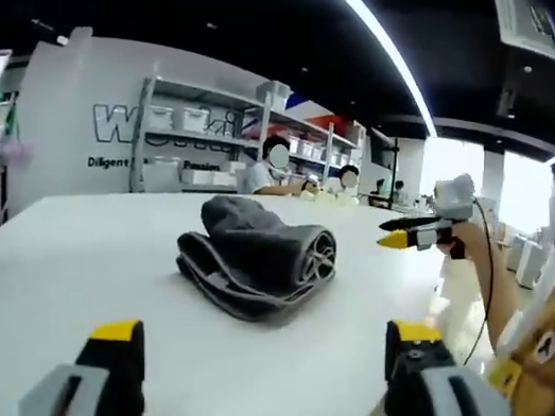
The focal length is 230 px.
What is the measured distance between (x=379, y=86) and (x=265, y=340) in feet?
15.138

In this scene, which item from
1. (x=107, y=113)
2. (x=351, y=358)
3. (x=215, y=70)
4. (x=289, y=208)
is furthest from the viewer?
(x=215, y=70)

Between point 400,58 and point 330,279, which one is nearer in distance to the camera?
point 330,279

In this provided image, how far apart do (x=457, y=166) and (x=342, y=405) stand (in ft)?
21.044

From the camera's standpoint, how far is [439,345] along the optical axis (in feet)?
0.211

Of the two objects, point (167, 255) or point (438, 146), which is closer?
point (167, 255)

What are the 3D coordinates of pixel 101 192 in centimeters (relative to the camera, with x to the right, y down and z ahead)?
(-205.8, -21.7, 201.0)

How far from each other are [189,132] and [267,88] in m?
1.441

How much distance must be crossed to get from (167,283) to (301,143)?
132.75 inches

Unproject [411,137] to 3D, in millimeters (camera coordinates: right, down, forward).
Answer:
(3729, -2027, 5214)

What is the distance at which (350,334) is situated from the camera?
200mm

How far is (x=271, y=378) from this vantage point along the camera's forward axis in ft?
0.450

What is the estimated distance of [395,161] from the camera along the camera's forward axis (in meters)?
2.053

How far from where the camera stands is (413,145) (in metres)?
5.248

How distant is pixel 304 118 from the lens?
169.75 inches

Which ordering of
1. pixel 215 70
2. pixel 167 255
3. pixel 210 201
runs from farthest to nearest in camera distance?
1. pixel 215 70
2. pixel 167 255
3. pixel 210 201

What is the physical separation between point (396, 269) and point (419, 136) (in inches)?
248.75

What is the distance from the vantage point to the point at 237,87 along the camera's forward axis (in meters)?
3.032

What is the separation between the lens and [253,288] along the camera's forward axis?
235 millimetres

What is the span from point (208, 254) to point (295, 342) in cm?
14.6

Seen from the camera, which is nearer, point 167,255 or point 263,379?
point 263,379

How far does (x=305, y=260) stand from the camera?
0.793 ft

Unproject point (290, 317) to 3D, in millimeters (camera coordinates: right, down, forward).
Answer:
(14, 122, 227)
